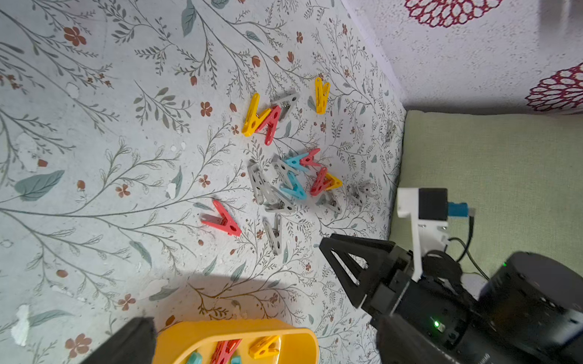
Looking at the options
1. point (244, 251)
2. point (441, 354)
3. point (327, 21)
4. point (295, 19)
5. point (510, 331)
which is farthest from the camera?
point (327, 21)

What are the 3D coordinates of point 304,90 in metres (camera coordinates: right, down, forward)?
(0.020, -0.142, 0.421)

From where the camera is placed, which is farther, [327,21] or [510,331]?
[327,21]

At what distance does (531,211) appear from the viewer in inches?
22.77

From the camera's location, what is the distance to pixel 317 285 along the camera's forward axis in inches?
18.43

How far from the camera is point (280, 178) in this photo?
0.385 meters

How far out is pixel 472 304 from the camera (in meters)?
0.243

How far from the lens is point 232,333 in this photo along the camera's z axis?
25.2cm

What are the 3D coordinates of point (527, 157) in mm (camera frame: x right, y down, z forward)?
(524, -51, 603)

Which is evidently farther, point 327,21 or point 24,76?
point 327,21

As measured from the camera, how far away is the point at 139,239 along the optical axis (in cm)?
23.7

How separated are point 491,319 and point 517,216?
1.585ft

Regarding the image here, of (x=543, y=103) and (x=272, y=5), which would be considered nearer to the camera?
(x=272, y=5)

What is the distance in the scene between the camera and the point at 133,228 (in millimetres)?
233

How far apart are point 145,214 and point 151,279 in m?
0.064

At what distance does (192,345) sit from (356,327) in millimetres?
485

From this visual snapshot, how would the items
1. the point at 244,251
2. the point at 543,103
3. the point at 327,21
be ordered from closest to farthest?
the point at 244,251 → the point at 327,21 → the point at 543,103

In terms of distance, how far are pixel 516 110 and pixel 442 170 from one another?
0.935ft

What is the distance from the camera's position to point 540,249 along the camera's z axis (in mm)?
567

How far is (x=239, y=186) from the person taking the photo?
32.7cm

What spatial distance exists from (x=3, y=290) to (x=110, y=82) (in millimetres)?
175

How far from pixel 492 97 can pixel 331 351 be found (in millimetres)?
714

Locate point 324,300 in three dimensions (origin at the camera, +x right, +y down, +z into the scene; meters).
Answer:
(0.061, 0.218, 0.486)
